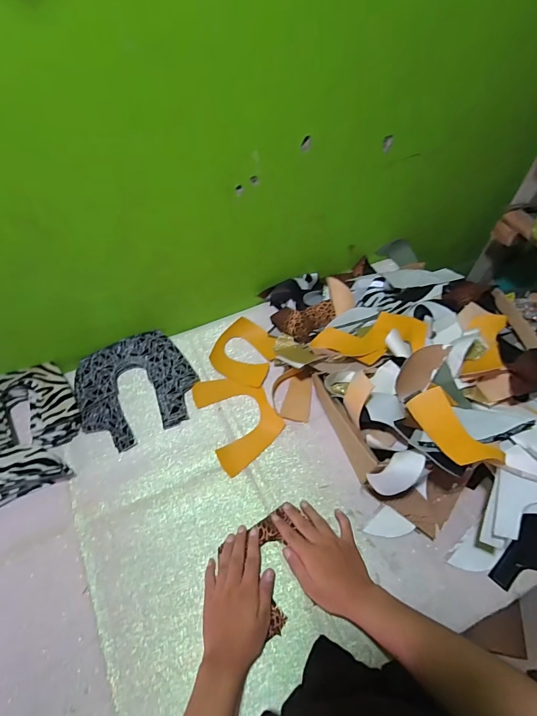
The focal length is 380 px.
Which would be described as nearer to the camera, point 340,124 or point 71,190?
point 71,190

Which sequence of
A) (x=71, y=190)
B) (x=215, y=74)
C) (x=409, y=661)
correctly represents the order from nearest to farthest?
(x=409, y=661), (x=215, y=74), (x=71, y=190)

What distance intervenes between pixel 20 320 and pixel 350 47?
60.3 centimetres

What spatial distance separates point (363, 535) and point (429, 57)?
2.260ft

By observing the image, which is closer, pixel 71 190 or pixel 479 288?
pixel 71 190

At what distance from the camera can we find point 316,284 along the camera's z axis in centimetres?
77.6

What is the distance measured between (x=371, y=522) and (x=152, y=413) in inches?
15.30

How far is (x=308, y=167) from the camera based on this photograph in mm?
576

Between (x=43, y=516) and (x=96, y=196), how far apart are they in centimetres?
46.8

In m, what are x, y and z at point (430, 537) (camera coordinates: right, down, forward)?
(0.229, 0.253, 0.536)

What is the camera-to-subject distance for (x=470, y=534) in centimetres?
54.0

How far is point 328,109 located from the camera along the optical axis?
1.721 feet

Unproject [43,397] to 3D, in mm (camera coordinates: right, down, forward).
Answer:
(-367, 65, 619)

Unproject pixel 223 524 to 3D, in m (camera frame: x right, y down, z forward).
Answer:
(-0.066, 0.243, 0.554)

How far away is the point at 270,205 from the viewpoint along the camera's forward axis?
1.952 ft

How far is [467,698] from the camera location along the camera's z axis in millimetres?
344

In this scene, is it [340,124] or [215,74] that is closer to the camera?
[215,74]

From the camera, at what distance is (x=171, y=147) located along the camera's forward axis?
497 millimetres

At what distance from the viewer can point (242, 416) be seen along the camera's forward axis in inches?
25.58

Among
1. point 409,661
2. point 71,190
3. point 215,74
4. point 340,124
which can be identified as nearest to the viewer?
point 409,661

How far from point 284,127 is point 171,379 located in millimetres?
418

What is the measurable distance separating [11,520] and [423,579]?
59.4cm

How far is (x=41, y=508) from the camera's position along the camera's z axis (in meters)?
0.568
